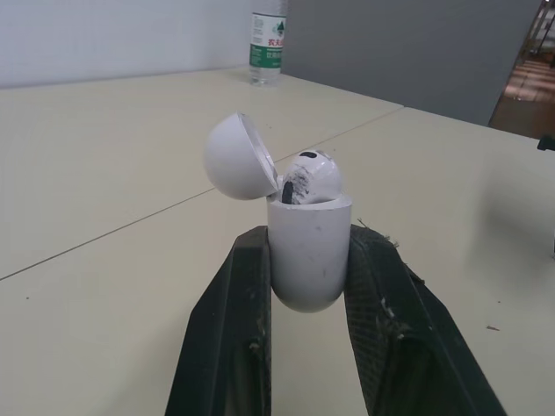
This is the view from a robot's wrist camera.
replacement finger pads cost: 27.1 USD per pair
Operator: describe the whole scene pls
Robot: Two dark gripper fingers come up from the bottom of the frame and pinch a white earbud case with its lid flipped open. Below and behind it is a cream surface with a thin seam running across it, and a clear bottle with a green and white label stands near the back. A grey panel and a bit of reddish-brown floor show at the upper right.
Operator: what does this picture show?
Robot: A black two-fingered gripper is holding an open white earbud case above a pale cream surface.
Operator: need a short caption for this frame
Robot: Gripper holding an open white earbud case over a cream tabletop.
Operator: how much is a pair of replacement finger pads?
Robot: 27.1 USD
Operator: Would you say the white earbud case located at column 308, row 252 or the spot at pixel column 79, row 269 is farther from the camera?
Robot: The spot at pixel column 79, row 269
